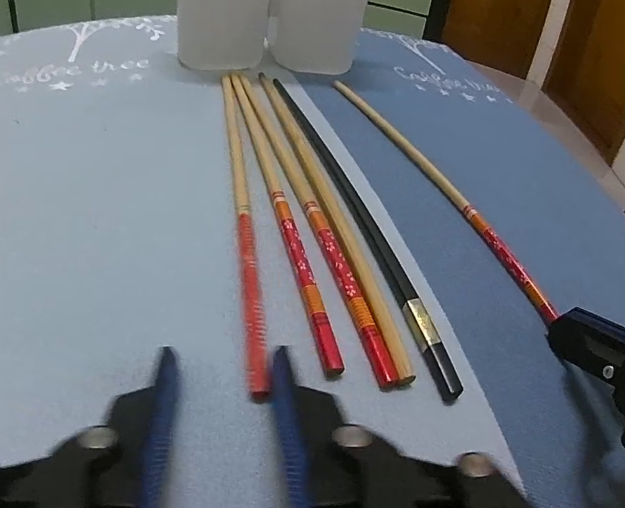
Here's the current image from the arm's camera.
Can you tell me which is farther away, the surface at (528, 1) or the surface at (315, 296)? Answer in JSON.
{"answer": "surface at (528, 1)"}

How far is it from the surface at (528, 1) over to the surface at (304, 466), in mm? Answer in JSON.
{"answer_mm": 2906}

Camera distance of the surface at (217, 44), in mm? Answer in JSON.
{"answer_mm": 269}

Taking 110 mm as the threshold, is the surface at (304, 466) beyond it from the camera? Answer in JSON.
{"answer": false}

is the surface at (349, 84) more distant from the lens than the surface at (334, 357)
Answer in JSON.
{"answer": true}

